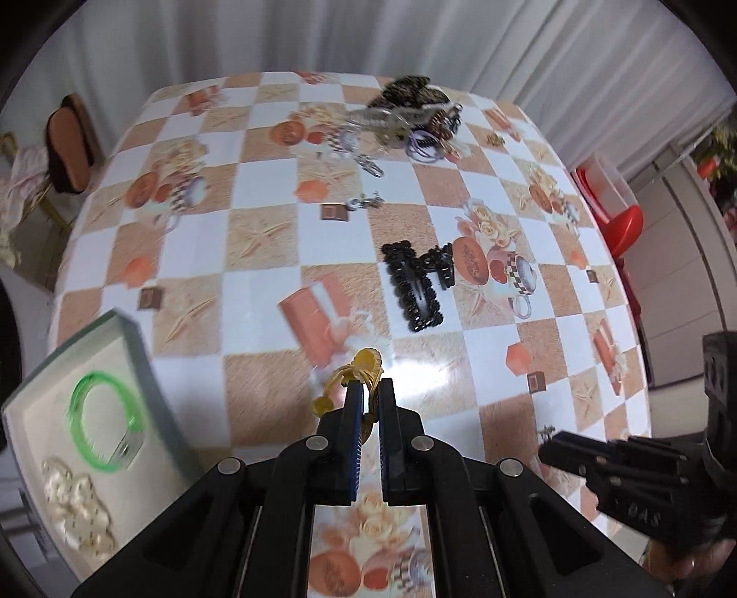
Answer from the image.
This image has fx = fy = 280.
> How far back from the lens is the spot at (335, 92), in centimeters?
Close to 32.3 centimeters.
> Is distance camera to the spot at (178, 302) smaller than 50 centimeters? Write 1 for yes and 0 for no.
1
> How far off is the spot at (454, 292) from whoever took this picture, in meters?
0.246 meters.
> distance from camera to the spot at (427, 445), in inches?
About 2.8 inches.
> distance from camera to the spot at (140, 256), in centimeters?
18.7 centimeters, roughly.
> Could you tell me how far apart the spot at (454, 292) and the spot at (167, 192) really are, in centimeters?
Estimated: 30.0 centimeters.
